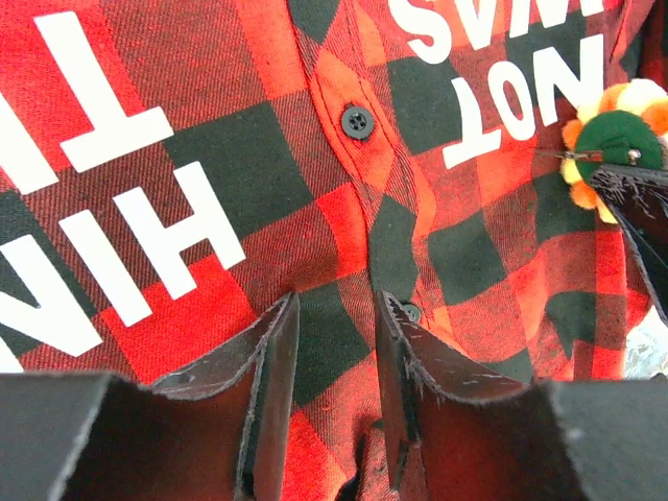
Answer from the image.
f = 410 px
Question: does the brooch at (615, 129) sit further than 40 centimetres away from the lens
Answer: No

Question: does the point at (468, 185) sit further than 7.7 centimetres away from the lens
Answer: Yes

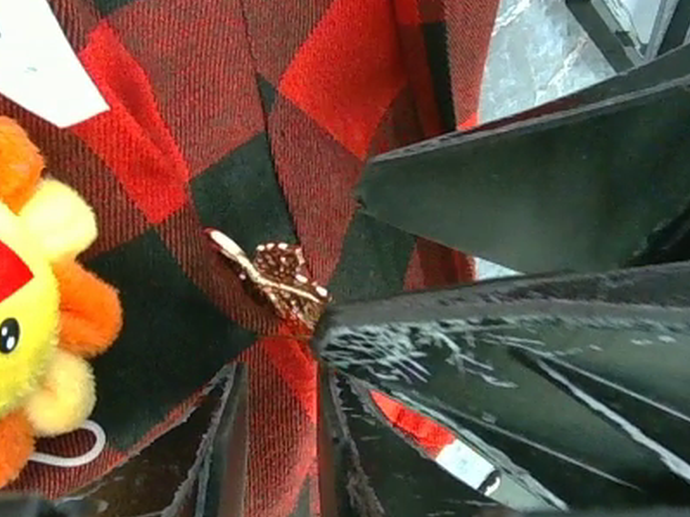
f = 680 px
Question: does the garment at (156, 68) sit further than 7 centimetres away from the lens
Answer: Yes

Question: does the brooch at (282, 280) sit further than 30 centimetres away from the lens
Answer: No

